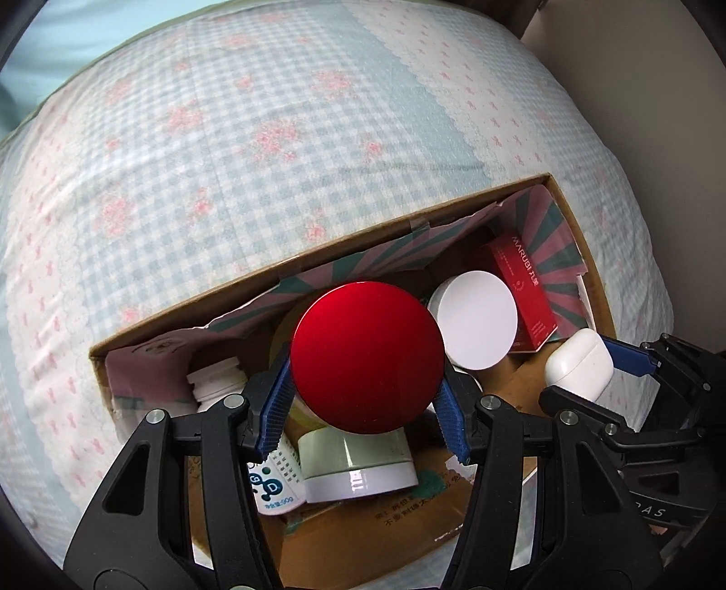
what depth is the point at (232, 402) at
7.1 centimeters
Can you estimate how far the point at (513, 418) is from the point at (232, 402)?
8.1 centimeters
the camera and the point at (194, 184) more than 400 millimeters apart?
nope
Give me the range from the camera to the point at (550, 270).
20.0 centimeters
